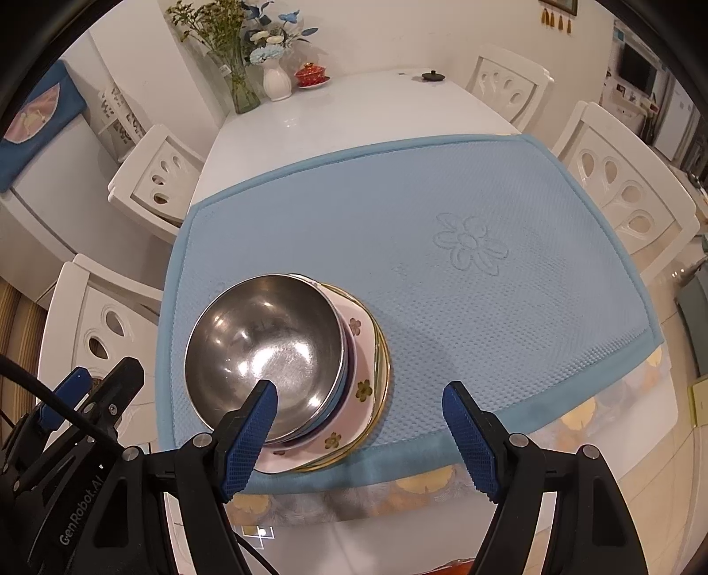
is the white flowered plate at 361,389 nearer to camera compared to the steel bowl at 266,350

no

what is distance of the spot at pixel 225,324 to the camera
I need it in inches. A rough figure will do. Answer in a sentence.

The distance from the camera to the spot at pixel 225,324 is 7 in.

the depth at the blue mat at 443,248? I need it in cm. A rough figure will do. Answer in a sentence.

In camera coordinates, the blue mat at 443,248 has a depth of 32 cm.

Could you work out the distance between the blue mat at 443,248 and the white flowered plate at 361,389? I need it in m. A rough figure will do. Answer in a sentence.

The distance separating the blue mat at 443,248 and the white flowered plate at 361,389 is roughly 0.20 m.

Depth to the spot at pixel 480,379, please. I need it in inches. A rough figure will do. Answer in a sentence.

In this image, the depth of the spot at pixel 480,379 is roughly 10 in.

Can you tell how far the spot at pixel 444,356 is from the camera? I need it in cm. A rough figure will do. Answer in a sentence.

The z-distance from the camera to the spot at pixel 444,356 is 27 cm.

